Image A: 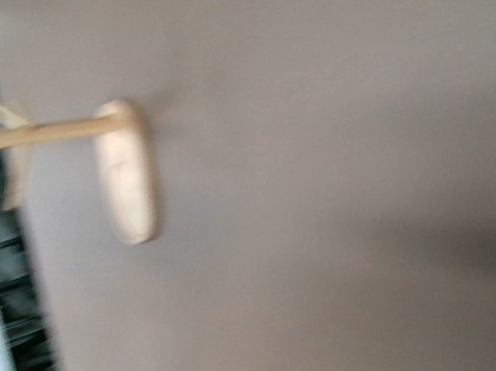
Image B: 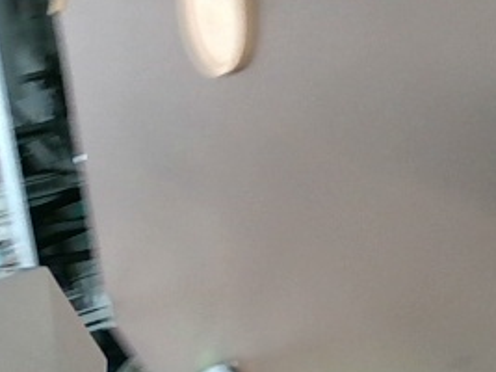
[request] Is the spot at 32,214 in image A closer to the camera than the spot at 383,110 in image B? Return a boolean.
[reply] false
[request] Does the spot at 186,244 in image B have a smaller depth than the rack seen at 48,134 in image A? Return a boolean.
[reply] false
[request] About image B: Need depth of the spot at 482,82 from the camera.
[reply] 490 millimetres
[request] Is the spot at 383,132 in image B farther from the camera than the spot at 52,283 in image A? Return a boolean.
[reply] false
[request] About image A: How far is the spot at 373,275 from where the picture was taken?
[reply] 468 millimetres
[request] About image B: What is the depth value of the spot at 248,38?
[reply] 742 millimetres
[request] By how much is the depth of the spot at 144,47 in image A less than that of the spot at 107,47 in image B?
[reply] 465 millimetres
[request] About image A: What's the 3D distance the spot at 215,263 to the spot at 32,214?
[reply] 848 millimetres
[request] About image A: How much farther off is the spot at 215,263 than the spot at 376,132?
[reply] 252 millimetres
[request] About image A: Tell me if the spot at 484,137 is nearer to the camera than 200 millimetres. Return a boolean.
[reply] false
